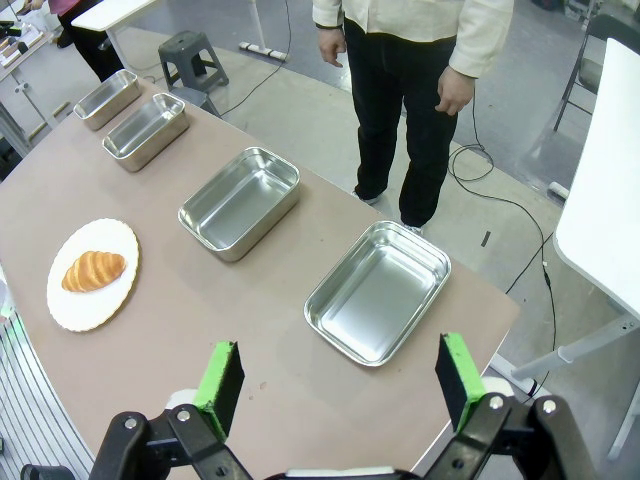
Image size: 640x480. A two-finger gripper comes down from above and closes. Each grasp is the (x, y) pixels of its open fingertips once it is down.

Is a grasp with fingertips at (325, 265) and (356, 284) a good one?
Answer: Yes

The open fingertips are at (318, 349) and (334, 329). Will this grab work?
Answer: Yes

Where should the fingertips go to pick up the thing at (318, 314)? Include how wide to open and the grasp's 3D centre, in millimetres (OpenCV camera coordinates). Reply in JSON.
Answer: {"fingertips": [[408, 300], [441, 317]], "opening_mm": 50, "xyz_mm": [139, 82, 464]}

